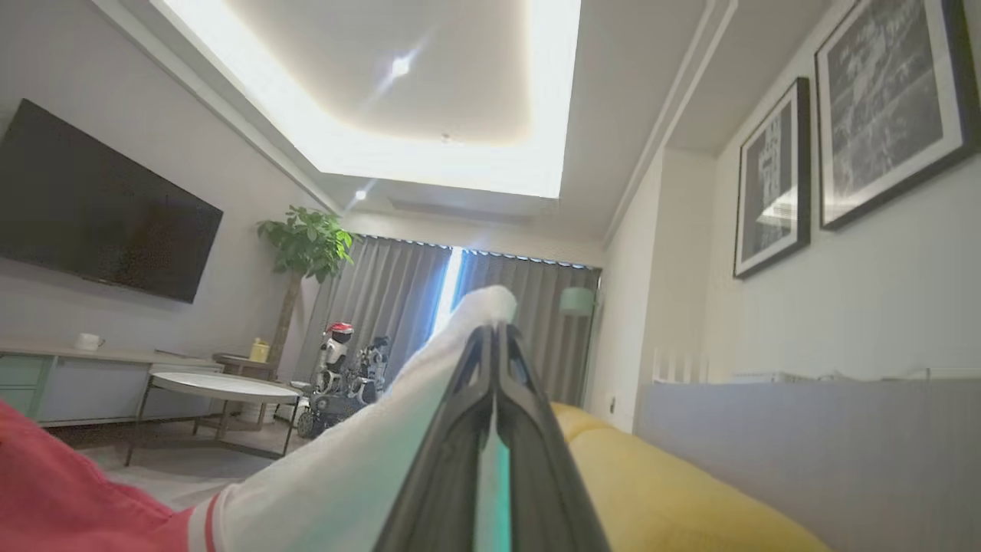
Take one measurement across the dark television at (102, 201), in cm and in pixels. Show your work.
True size ≈ 73.4 cm
Endpoints: (78, 277), (119, 153)
Size in the image = √((119 - 78)² + (277 - 153)²) = 131 px
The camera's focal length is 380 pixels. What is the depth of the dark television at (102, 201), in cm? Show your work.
Distance from the camera = focal length · true size / size in the image = 380 · 73.4 / 131 = 212.9 cm
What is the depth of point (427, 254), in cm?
428.8
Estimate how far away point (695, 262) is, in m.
1.902
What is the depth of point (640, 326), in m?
1.928
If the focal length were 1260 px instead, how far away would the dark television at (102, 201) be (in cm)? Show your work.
Distance from the camera = focal length · true size / size in the image = 1260 · 73.4 / 131 = 706.0 cm
